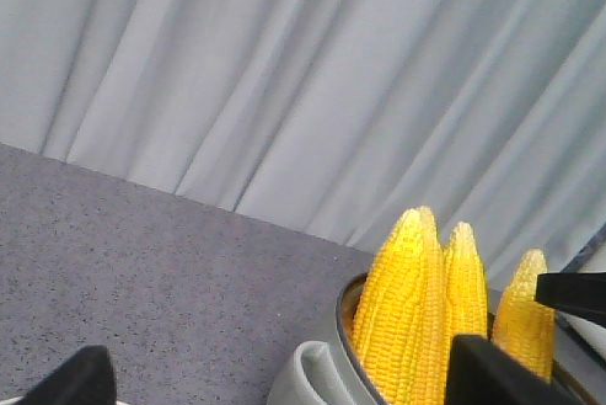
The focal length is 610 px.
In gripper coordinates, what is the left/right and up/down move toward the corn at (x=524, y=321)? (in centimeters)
Right 19.0 cm, then down 16.5 cm.
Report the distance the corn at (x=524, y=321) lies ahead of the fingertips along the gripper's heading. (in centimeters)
30.1 cm.
